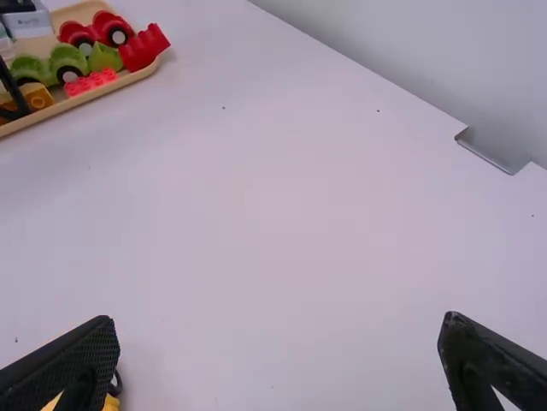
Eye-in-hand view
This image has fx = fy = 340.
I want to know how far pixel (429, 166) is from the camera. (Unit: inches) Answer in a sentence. The depth of pixel (429, 166) is 12.4 inches.
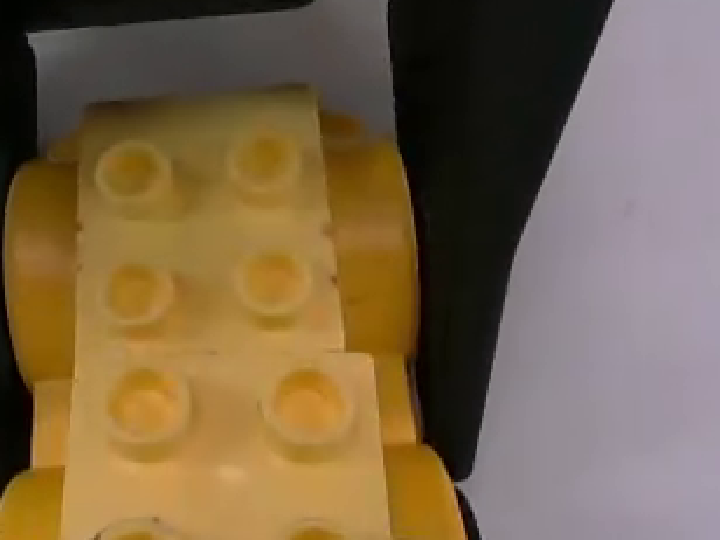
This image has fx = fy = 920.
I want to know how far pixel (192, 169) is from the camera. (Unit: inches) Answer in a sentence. The depth of pixel (192, 169) is 4.5 inches.
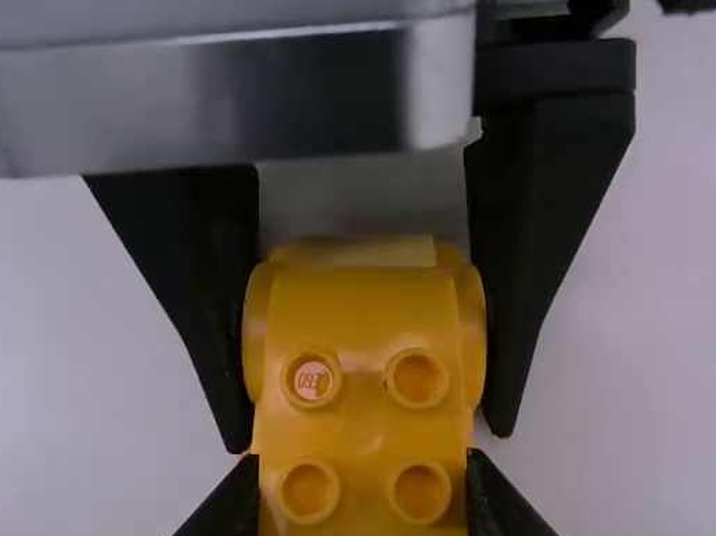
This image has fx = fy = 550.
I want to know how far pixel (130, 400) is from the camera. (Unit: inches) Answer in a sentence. The depth of pixel (130, 400) is 5.7 inches.
